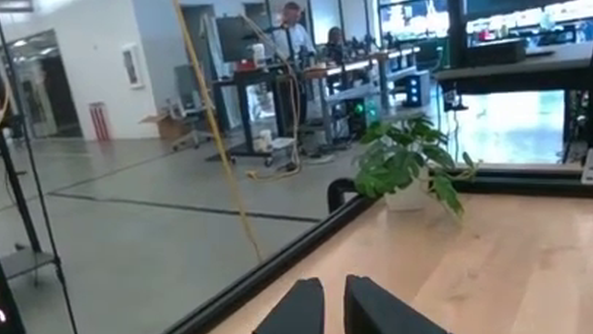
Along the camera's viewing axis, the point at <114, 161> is 16 ft out.
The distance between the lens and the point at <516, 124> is 11 ft.
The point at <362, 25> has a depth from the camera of 15 ft.
